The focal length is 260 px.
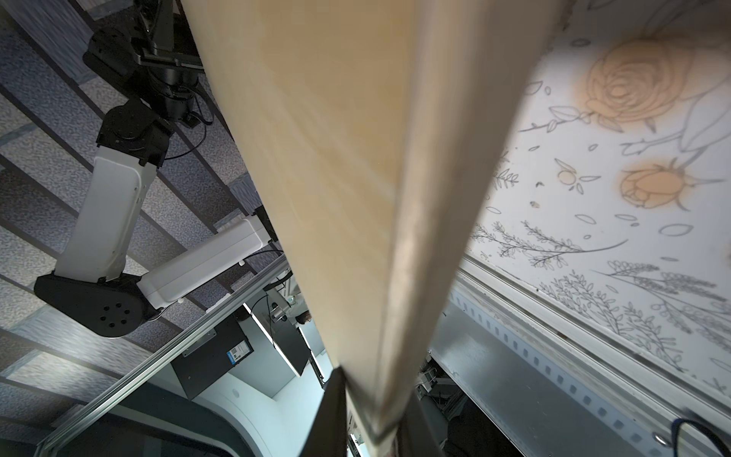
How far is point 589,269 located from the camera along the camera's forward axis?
147 millimetres

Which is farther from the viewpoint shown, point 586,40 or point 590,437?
point 590,437

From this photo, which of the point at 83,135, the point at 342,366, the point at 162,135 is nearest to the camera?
the point at 342,366

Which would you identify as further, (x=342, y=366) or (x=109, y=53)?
(x=109, y=53)

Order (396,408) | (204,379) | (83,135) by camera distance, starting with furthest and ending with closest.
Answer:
(204,379) > (83,135) > (396,408)

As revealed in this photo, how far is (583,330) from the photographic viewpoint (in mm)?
181

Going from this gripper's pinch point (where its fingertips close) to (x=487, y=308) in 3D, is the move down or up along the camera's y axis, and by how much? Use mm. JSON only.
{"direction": "down", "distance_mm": 30}

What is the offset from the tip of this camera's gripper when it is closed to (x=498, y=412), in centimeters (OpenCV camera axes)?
(26.3, 29.7, 42.7)

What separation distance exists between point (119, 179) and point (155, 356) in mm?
619

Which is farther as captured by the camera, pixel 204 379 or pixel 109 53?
pixel 204 379

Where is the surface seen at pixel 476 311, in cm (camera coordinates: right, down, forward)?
(13.1, 9.3, 31.4)

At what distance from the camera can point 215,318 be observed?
797 mm

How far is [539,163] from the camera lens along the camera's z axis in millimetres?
134

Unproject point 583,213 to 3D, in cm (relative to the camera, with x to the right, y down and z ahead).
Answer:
(10.9, -0.8, 13.0)

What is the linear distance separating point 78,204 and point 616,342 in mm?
865

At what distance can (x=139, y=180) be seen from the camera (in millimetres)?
370

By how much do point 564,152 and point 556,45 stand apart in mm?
43

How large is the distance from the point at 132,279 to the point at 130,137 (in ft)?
0.630

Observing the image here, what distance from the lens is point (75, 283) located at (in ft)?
1.110

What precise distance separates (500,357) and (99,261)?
56.7 centimetres

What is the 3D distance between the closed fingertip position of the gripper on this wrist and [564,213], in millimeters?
129

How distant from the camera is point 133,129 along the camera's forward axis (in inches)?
14.24

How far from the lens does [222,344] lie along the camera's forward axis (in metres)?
0.894

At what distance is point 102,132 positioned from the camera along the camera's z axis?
353mm

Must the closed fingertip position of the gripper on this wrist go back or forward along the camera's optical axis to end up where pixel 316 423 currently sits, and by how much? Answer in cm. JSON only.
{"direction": "back", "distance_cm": 2.9}

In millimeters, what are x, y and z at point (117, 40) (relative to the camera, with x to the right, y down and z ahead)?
(-358, -250, 362)
